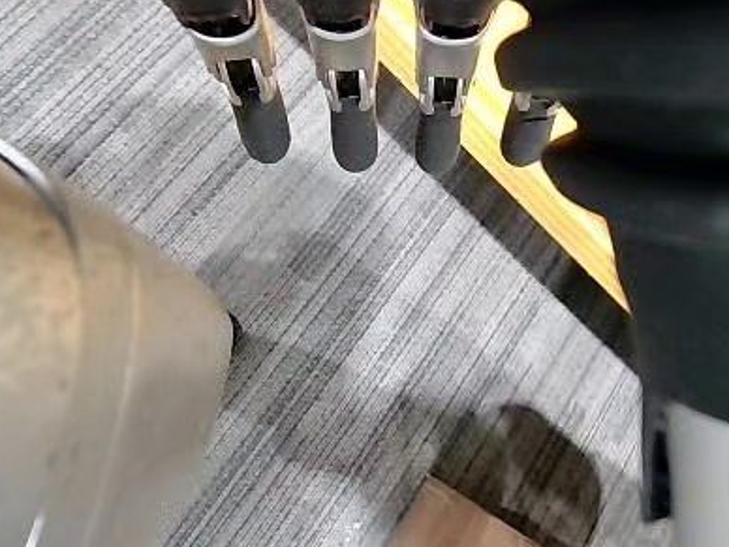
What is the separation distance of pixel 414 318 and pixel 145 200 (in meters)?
0.270

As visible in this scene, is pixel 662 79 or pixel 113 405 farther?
pixel 113 405

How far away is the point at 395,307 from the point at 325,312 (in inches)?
2.76

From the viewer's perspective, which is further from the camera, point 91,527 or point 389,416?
point 389,416

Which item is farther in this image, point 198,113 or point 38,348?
point 198,113

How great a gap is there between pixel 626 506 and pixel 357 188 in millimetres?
470

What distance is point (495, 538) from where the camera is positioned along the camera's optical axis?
488 mm

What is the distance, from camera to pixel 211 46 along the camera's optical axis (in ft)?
0.424

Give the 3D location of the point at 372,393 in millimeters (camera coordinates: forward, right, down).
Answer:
(552, 9, 116)

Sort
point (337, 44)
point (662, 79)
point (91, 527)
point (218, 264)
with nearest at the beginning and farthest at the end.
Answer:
point (662, 79) → point (91, 527) → point (337, 44) → point (218, 264)

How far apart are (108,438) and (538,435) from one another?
59.0cm

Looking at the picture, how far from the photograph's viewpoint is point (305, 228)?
53.9 centimetres

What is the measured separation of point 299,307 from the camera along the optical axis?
0.536 meters

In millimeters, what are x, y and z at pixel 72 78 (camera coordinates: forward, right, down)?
(494, -246, -166)

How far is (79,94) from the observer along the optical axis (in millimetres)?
495

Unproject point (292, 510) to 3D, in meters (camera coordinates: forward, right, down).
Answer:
(0.528, -0.064, 0.214)

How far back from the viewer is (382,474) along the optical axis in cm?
55.3

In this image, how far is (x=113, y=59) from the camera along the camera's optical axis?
50.2 centimetres

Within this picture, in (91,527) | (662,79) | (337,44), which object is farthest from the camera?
(337,44)

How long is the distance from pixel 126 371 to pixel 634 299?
2.60 inches

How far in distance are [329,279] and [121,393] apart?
0.464 m

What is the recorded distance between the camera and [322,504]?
53.6 cm

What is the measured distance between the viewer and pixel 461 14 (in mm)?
117
